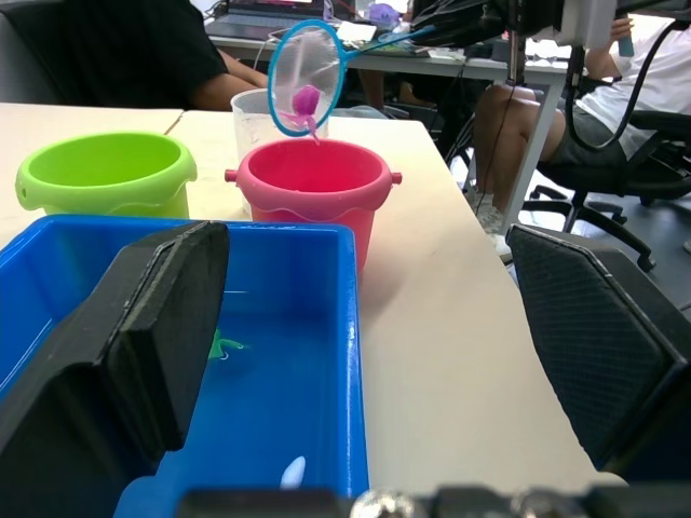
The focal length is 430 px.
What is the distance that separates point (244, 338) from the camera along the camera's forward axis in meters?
0.274

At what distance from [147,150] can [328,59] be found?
0.530ft

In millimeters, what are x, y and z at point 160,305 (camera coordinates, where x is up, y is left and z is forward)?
(-7, 26, 60)

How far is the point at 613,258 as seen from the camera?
0.071m

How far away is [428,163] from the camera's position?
0.540 meters

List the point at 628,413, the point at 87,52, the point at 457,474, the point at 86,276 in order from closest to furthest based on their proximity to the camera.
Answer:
the point at 628,413, the point at 457,474, the point at 86,276, the point at 87,52

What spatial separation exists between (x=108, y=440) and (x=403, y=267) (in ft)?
1.049

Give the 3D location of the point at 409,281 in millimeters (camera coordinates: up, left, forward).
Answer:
(-18, -55, 353)

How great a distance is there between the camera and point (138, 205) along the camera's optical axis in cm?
27.9

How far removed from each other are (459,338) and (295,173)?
0.594ft

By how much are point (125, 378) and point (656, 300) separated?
0.253 feet

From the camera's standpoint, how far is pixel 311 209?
27.6 centimetres

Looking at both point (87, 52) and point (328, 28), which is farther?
point (87, 52)

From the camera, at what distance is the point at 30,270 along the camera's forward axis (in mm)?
245

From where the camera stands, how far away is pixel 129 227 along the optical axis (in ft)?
0.860

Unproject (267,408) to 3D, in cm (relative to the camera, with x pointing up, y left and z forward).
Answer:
(-8.1, 4.1, 23.0)

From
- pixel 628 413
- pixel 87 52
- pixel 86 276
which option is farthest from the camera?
pixel 87 52

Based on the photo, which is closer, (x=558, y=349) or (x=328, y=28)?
(x=558, y=349)

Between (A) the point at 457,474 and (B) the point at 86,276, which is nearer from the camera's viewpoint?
(A) the point at 457,474

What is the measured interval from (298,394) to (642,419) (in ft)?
0.650

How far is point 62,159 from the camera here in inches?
12.71

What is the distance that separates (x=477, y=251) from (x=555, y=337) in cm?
32.3

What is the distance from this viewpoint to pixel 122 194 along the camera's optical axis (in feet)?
0.893
